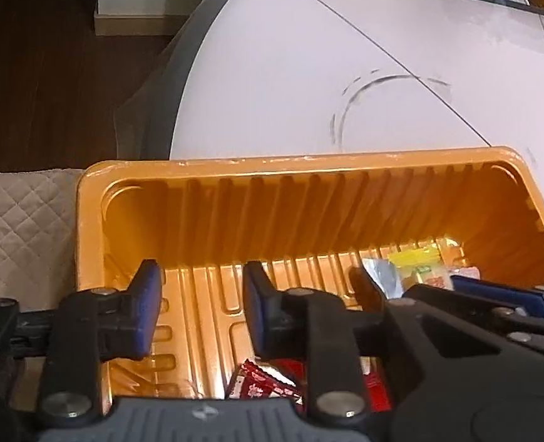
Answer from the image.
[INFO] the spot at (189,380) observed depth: 9.1 inches.
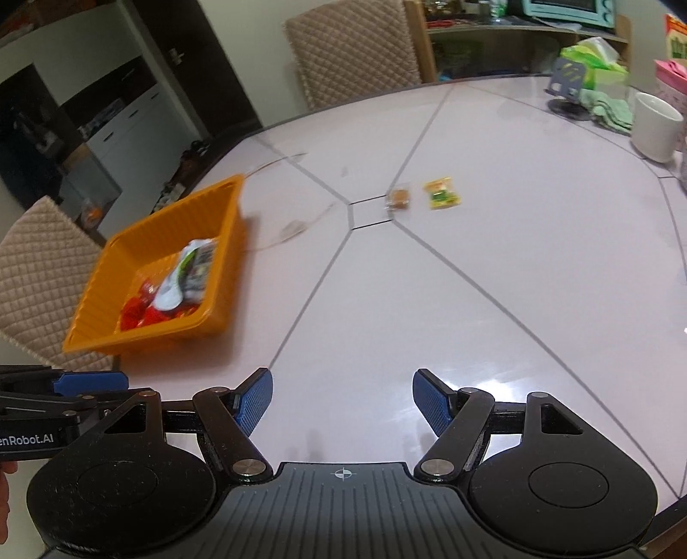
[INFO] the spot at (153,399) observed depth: 3.1 inches.
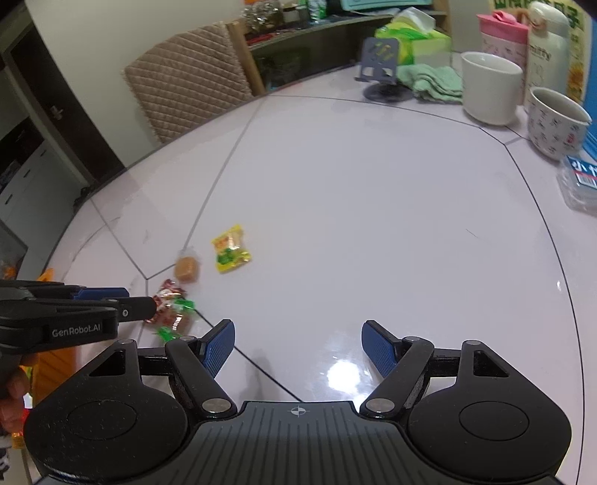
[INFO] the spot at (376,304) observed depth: 7.6 inches.
